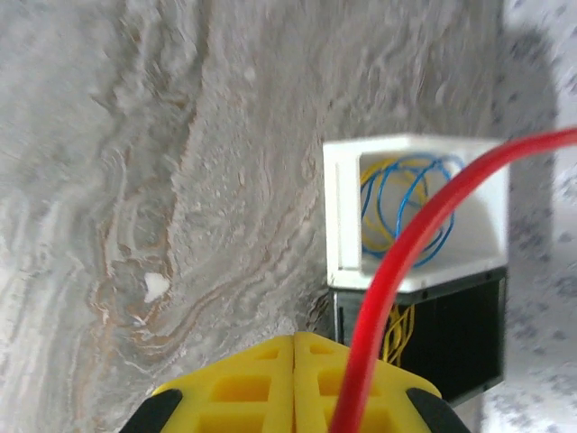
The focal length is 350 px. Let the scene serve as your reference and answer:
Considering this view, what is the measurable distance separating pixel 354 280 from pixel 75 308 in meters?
0.205

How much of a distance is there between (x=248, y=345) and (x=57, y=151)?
0.202 meters

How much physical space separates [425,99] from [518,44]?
0.176 meters

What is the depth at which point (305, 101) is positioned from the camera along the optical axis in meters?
0.310

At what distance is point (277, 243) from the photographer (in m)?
0.305

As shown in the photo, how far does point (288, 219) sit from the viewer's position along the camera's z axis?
309 millimetres

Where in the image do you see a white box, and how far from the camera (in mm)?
(343, 207), 291 mm

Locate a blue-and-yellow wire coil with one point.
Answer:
(406, 203)

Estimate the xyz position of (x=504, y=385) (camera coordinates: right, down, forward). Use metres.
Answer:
(0.288, 0.227, 0.468)

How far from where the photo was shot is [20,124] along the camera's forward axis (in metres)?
0.211

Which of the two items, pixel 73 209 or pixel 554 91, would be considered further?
pixel 554 91

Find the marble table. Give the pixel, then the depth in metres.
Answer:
(135, 180), 0.245 metres

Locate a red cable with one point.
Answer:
[415, 239]

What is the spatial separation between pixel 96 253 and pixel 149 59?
0.455 ft

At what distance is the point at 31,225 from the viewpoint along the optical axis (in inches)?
8.51

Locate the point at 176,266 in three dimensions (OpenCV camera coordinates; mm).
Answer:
(-85, 37, 263)

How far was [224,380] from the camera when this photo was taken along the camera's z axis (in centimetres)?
7.0

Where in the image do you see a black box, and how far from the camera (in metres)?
[451,343], 0.394 metres

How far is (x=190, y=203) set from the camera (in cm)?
26.5

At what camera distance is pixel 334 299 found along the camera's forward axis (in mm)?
300

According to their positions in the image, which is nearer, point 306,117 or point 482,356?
point 306,117

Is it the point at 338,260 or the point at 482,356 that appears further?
the point at 482,356
